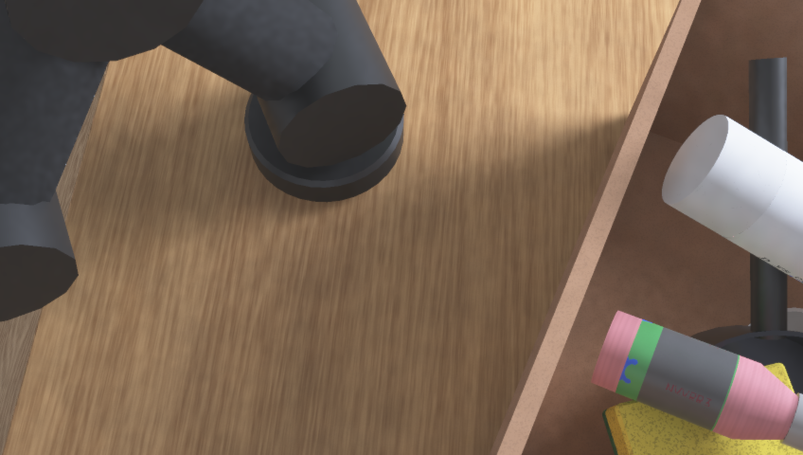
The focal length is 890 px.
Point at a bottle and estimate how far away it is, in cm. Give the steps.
Position in the image: (698, 383)
Opposite edges: (693, 423), (721, 349)
Apparent size = sqrt((721 - 693)^2 + (423 - 349)^2) = 79 px
True size: about 4.5 cm
Depth = focal length * true size / apparent size = 890 * 4.5 / 79 = 50.7 cm
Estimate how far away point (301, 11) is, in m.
0.608
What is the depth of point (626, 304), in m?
0.718
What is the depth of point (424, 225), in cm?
75.0
